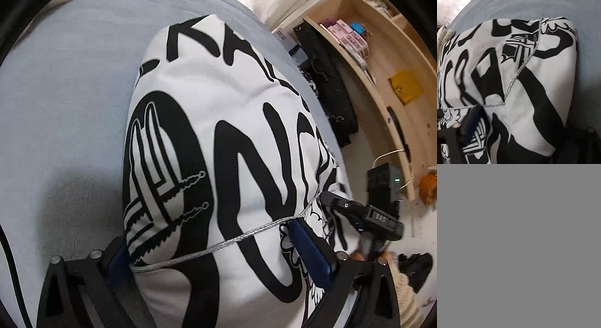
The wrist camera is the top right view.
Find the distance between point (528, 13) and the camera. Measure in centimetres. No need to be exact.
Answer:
17 cm
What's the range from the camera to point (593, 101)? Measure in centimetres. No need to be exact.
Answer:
8 cm
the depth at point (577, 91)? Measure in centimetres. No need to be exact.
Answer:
9 cm
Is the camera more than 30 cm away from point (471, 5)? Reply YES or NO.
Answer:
YES
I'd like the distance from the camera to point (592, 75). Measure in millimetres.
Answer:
88 mm
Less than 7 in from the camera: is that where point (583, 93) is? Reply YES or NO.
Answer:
YES
